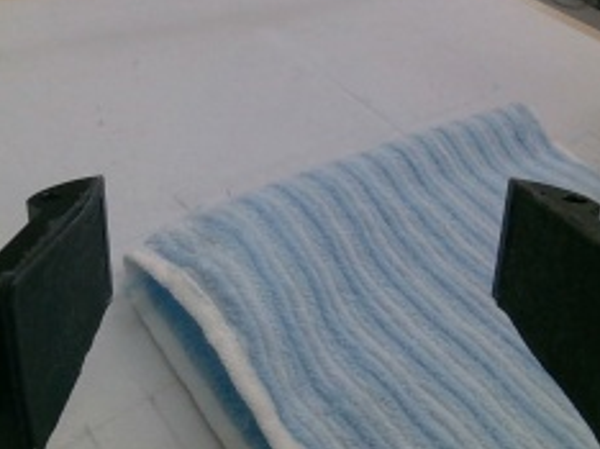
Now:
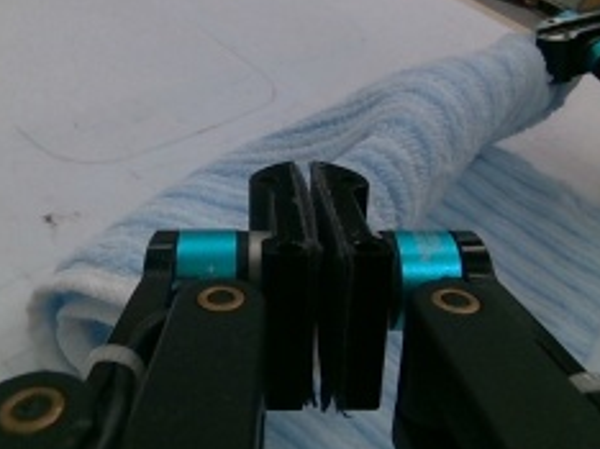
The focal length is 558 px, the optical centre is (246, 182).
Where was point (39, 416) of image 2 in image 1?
on the gripper
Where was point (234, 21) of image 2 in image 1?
[363, 69]
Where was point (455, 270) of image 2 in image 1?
on the gripper
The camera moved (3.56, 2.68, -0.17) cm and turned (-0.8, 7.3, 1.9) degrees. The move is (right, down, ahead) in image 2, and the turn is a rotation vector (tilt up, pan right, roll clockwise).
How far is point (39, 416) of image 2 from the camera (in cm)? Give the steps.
Same point in image 1: it moves with the camera, so can't triangulate
Estimated depth ≈ 5.4 cm
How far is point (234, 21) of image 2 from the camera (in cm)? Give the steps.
Same point in image 1: (363, 69)
Lens distortion: small
Corrected for the turn = (363, 69) rotated by (0.8, -7.3, -1.9) degrees = (287, 60)
Disparity in x = 287 - 234 = 53 px
Pixels from centre = 287 - 246 = 41 px
Depth = (focal length · move right - pixels from centre · move ahead) / disparity = (558 · 3.56 - 41 · (-0.17)) / 53 = (1986.48 - (-6.97)) / 53 = 1993.45 / 53 = 37.6 cm
